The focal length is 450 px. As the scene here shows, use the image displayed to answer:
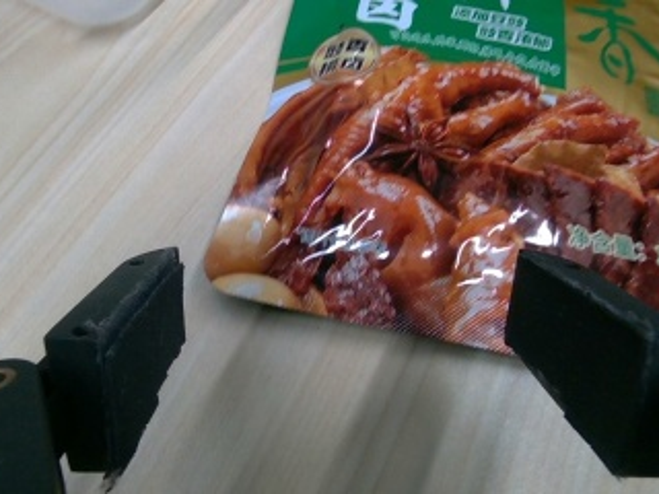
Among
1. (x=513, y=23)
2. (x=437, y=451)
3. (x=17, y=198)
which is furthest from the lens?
(x=513, y=23)

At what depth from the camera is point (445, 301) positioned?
12.8cm

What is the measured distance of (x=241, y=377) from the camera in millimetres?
122

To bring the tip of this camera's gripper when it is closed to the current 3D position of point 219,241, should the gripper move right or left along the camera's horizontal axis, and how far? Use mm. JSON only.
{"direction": "left", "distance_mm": 37}

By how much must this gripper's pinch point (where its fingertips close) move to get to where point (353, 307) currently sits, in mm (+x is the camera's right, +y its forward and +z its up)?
(3, 13, -10)

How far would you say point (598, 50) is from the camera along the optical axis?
6.60 inches

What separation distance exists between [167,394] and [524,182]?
0.399ft

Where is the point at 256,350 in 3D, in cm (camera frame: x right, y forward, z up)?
(-2.1, 12.5, -2.9)

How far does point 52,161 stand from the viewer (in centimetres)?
14.6

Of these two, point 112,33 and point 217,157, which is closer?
point 217,157

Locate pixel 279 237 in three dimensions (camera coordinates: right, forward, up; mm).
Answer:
(-15, 132, 3)

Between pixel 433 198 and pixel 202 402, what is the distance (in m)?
0.087

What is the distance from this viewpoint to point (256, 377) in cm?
12.2

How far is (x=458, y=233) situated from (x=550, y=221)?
30 millimetres

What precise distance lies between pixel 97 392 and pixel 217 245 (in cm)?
7.3

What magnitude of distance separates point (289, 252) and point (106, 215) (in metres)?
0.062

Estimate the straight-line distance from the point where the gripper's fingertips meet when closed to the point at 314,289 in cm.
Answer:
1.7

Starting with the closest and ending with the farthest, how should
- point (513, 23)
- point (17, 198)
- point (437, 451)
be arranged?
point (437, 451)
point (17, 198)
point (513, 23)

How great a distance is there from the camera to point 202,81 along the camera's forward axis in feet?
0.537

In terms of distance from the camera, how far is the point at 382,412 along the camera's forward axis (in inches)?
4.73

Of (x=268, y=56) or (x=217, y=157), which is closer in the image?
(x=217, y=157)

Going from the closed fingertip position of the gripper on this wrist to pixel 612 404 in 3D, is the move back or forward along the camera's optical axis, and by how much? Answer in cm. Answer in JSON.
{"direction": "back", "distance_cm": 4.2}

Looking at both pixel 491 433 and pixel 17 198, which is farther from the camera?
pixel 17 198

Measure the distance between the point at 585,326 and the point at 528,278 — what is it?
0.63 inches

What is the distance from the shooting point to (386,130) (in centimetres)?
14.2

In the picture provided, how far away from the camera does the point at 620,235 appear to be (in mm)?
138

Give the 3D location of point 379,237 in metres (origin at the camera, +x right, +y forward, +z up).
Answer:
(0.014, 0.131, 0.003)
